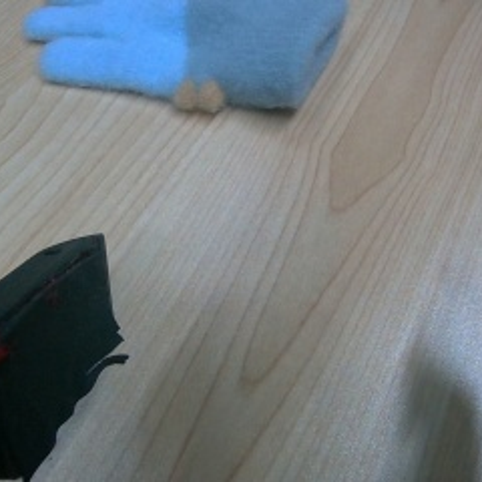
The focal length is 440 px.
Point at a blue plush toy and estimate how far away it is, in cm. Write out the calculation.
Pixel: (205, 55)
Endpoints: (43, 56), (328, 56)
Apparent size = 328 - 43 = 285 px
True size ≈ 11.0 cm
Depth = focal length × true size / apparent size = 440 × 11.0 / 285 = 17.0 cm
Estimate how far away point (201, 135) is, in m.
0.15
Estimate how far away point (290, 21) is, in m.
0.15
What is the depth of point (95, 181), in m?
0.14
